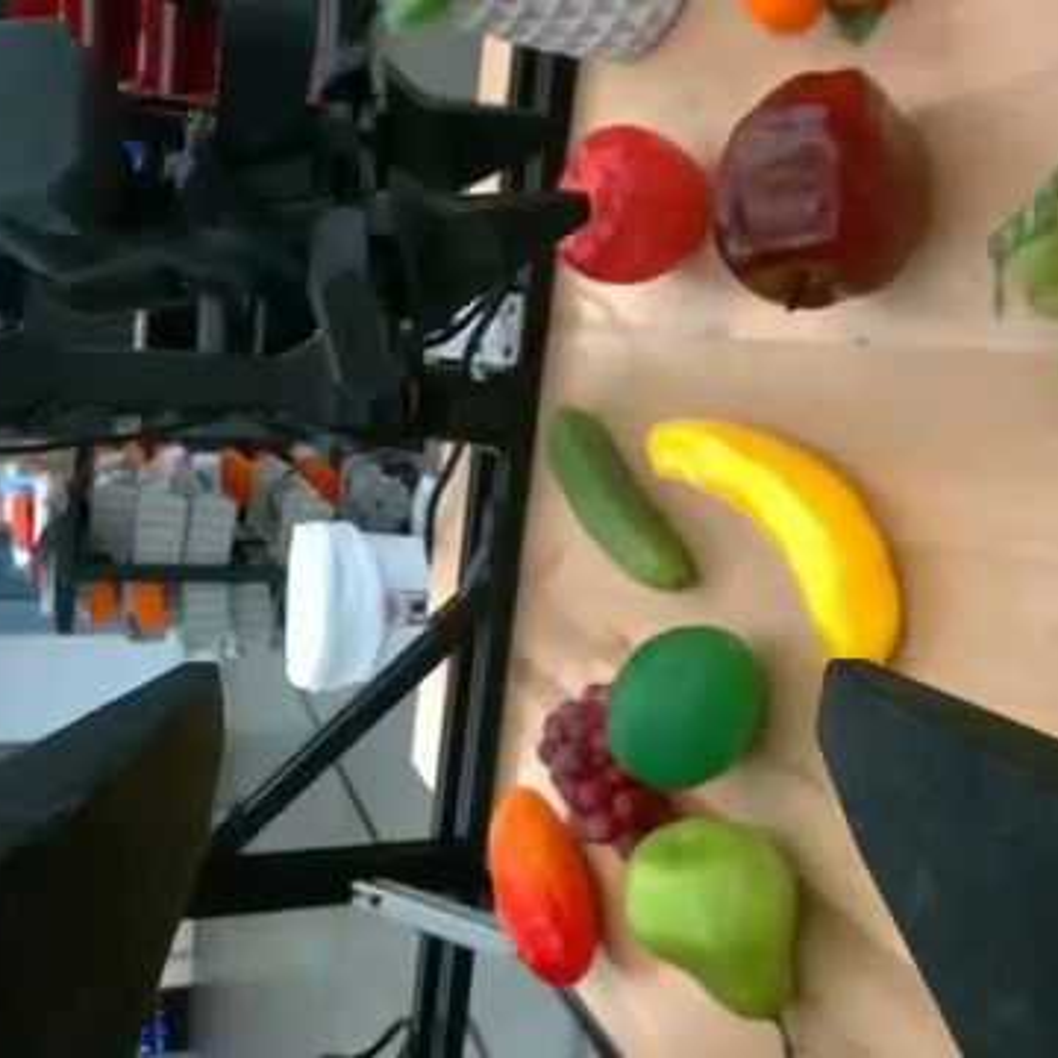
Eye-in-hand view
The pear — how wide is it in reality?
70 millimetres
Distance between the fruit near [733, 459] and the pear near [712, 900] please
190 millimetres
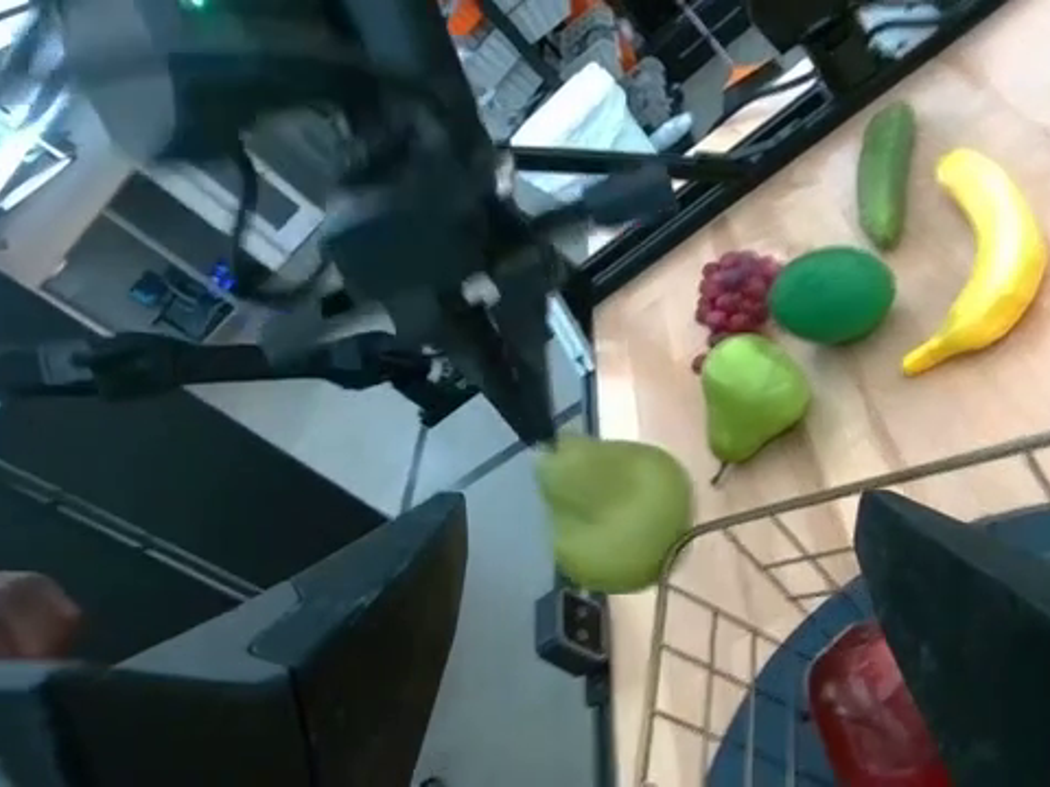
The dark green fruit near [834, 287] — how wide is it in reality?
81 millimetres
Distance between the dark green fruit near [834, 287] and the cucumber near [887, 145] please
175 millimetres
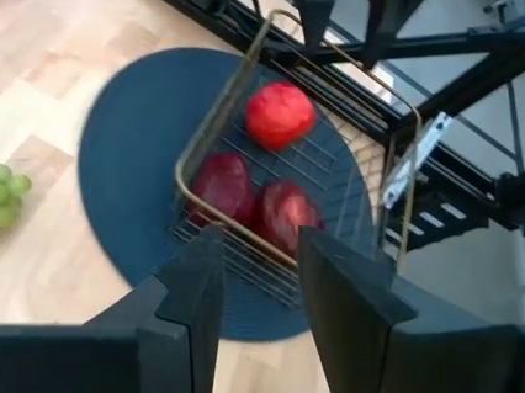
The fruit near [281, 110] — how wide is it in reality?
80 millimetres
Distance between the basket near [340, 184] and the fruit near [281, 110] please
153 millimetres
